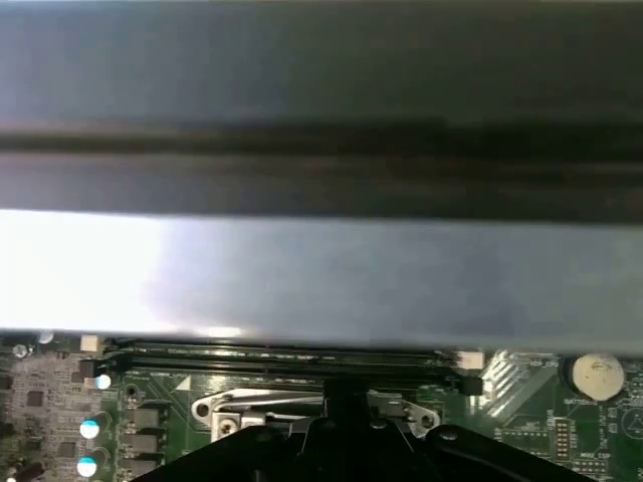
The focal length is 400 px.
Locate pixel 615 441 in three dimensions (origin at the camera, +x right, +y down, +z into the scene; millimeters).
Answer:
(120, 79, 160)

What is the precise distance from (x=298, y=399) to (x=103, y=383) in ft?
0.265

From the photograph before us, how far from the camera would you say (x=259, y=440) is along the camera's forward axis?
0.097 meters

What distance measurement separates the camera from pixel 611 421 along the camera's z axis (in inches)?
6.32

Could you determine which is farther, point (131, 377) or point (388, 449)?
point (131, 377)

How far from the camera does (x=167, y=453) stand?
0.548 feet

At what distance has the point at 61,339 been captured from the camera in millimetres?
173

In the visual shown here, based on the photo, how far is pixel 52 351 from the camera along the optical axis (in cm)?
17.3

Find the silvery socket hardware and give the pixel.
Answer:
(301, 410)

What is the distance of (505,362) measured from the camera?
0.537 ft

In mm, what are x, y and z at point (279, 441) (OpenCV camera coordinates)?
(-10, 50, 101)

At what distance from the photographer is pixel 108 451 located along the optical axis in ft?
0.552

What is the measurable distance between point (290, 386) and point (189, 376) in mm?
44

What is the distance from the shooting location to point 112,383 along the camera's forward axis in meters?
0.168

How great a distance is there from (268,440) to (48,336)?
0.126 m

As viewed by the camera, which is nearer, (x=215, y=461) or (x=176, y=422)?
(x=215, y=461)

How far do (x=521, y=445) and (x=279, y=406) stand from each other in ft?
0.329
